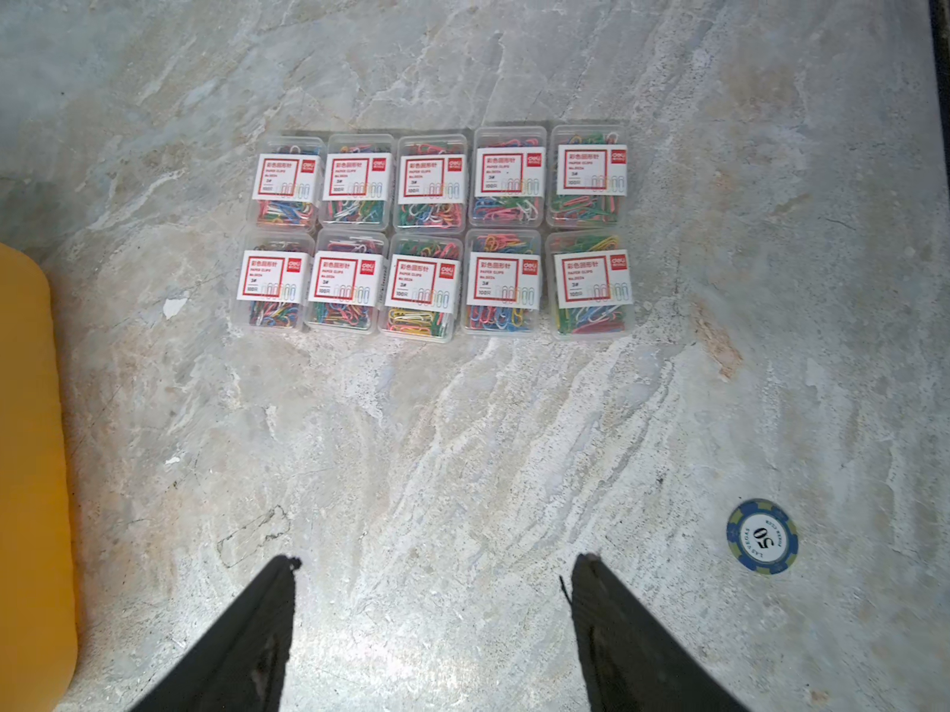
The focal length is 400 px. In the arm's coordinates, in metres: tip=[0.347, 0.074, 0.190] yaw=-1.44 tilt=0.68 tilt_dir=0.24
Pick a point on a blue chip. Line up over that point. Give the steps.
Blue chip: pixel (762, 535)
Spot straight below the gripper: (451, 491)
Error right in the picture ≈ 0.195 m
Error up in the picture ≈ -0.021 m
Picture right, in the arm's axes = (cos(yaw), sin(yaw)) = (cos(-1.44), sin(-1.44)) = (0.130, -0.991)
Picture up, in the arm's axes = (-sin(yaw), cos(yaw)) = (0.991, 0.130)
Move = error right × picture right + error up × picture up = 0.195 × (0.130, -0.991) + (-0.021) × (0.991, 0.130) = (0.005, -0.196) m
Goal = tip + move = (0.347, 0.074) + (0.005, -0.196) = (0.352, -0.122) m
Distance to move = √(0.005² + (-0.196)²) = 0.196 m
Lined up before the move (within 0.02 m)? 0.196 ≥ 0.02, so no
